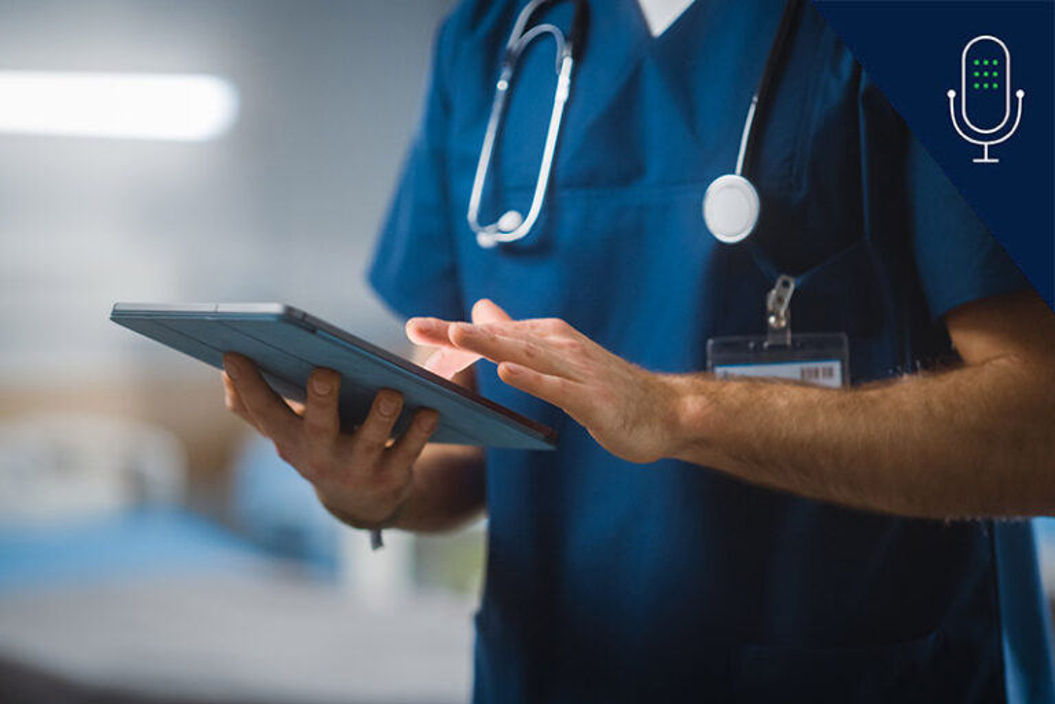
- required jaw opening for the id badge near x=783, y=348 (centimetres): 9.5
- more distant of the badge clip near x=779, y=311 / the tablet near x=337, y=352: badge clip
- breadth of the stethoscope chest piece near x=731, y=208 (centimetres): 4.6
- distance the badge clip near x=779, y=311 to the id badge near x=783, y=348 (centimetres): 2.7
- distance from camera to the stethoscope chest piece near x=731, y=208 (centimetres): 100.2
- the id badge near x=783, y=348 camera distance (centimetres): 103.2
